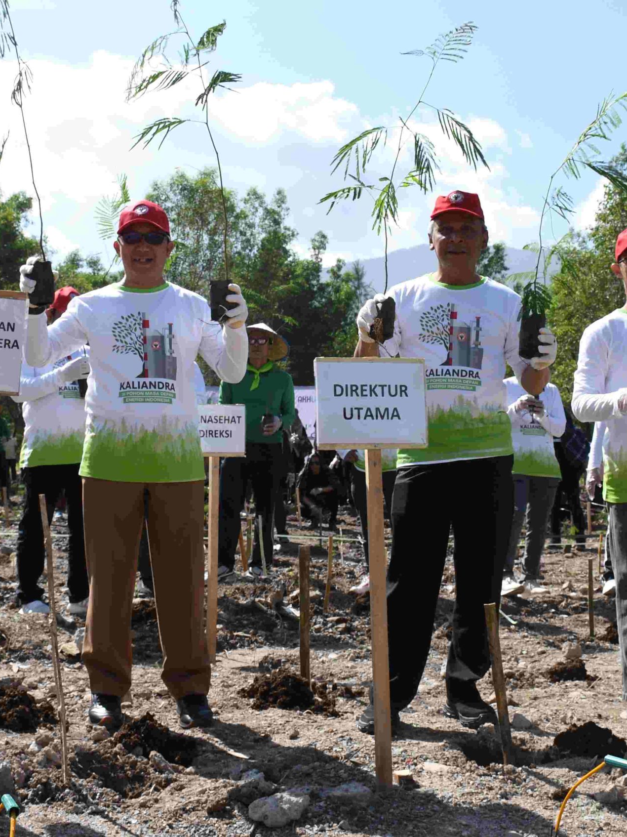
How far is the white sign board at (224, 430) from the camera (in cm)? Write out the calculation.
Opposite edges: (221, 404), (221, 457)
Real size ≈ 28.5 cm
Size in pixels = 457 - 404 = 53 px
Focal length ≈ 1070 px
Distance from the camera = focal length × real size / size in pixels = 1070 × 28.5 / 53 = 575.4 cm
